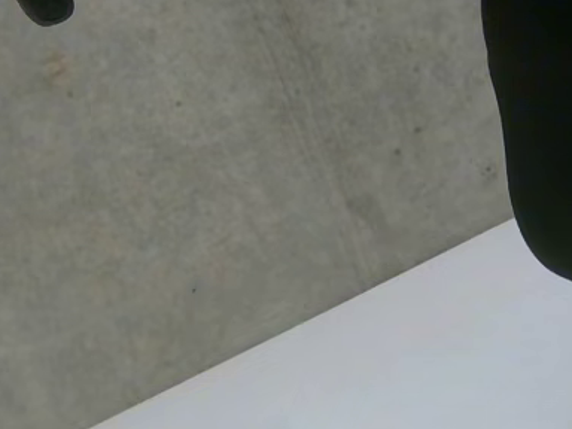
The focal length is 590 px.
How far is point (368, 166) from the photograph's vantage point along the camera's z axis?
2.475ft

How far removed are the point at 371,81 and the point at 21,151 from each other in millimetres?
428

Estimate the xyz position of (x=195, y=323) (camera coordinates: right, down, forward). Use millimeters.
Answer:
(-112, 135, 739)

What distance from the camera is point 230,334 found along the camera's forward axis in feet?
2.466

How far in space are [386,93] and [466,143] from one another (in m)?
0.134

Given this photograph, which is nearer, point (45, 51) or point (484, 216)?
point (45, 51)

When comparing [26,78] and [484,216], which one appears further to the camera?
[484,216]

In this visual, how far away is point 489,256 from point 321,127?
0.263 metres

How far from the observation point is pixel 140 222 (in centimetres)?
70.1

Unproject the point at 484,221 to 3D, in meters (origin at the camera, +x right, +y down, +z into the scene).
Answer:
(0.273, 0.008, 0.806)

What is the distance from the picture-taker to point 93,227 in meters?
0.690

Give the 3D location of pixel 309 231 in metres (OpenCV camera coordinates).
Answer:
(0.029, 0.021, 0.752)

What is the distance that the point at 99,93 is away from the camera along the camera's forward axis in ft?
2.179

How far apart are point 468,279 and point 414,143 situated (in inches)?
7.34

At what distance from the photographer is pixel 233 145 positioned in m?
0.710

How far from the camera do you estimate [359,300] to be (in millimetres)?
768

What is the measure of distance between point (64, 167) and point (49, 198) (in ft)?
0.132

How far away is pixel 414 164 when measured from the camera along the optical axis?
2.522 ft

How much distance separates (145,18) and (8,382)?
0.455m

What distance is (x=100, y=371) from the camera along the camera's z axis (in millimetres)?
723
